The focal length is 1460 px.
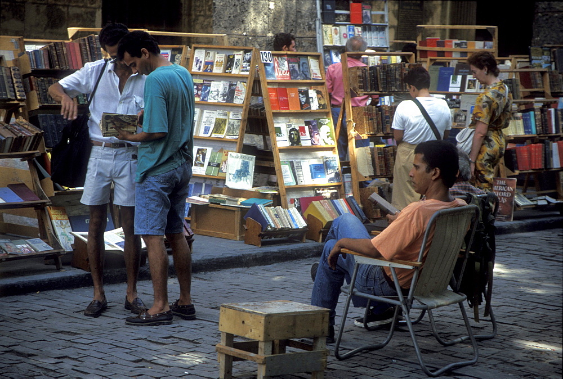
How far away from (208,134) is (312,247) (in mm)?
2063

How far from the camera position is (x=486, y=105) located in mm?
15344

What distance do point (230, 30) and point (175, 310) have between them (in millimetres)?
12220

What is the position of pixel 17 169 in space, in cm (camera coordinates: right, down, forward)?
(-244, -18, 1348)

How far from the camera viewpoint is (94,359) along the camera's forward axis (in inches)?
324

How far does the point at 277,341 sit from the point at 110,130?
8.84 ft

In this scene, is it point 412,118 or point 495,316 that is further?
point 412,118

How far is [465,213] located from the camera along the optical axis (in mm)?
8359

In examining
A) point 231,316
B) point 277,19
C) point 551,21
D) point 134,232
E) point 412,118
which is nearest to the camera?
point 231,316

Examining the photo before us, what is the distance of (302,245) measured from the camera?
50.6 ft

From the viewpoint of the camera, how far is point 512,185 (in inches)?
754

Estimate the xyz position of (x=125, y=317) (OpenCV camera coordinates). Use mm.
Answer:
(-1081, 886, 10109)

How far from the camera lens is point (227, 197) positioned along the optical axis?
51.6 feet

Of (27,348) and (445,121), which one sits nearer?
(27,348)

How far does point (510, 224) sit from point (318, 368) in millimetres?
11654

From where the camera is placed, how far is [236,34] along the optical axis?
22016mm

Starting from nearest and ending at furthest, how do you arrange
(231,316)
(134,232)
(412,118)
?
(231,316)
(134,232)
(412,118)

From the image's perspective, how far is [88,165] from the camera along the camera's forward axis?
1040 cm

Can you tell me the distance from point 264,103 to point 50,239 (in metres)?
4.46

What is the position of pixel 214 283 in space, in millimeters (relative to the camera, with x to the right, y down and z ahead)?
(-583, 812, 12656)

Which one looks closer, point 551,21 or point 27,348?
point 27,348

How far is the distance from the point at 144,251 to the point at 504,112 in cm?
485

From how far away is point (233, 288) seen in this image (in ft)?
40.2
